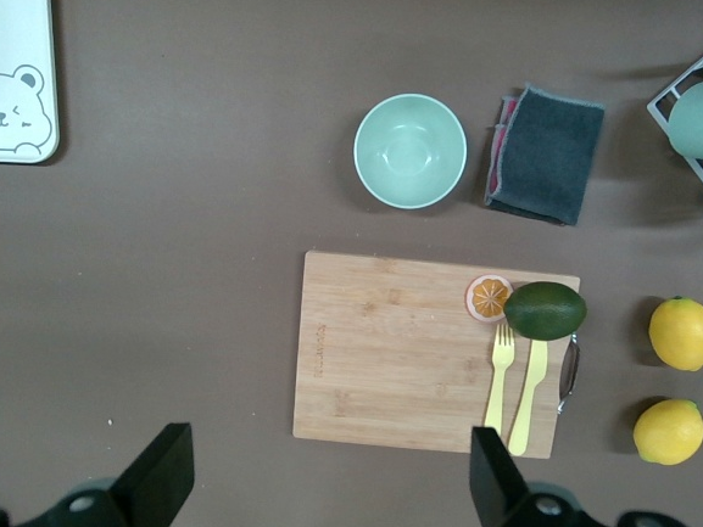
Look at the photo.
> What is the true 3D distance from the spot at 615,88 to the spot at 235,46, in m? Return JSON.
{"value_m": 0.442}
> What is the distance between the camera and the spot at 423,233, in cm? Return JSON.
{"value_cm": 56.6}
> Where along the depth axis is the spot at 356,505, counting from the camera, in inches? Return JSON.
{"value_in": 24.4}
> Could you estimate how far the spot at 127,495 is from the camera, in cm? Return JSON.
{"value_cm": 11.4}
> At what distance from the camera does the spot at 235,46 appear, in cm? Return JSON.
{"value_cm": 54.7}
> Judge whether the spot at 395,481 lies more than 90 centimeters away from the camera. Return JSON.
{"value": false}
